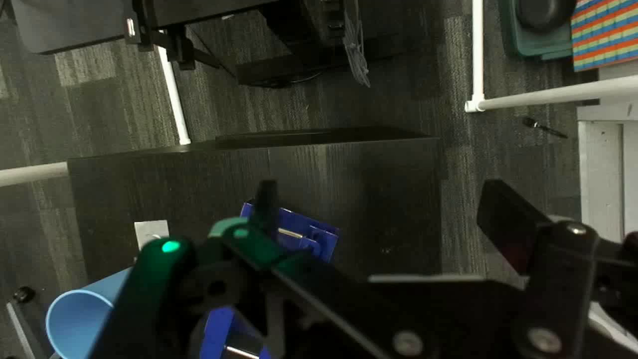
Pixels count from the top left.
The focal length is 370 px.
Compute the depth of the spot at pixel x=444, y=132 in camera coordinates.
[A] 0.85 meters
[B] 0.50 meters
[C] 1.46 meters
[D] 2.50 meters
=> C
